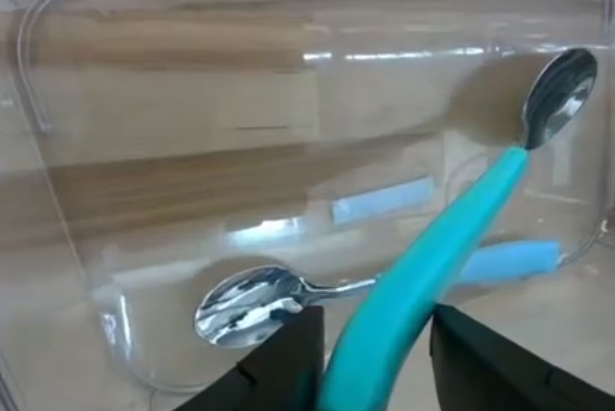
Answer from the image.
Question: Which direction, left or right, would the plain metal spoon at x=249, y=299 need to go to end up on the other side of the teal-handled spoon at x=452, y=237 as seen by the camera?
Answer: right

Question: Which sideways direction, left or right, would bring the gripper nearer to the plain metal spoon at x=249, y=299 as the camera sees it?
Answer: left

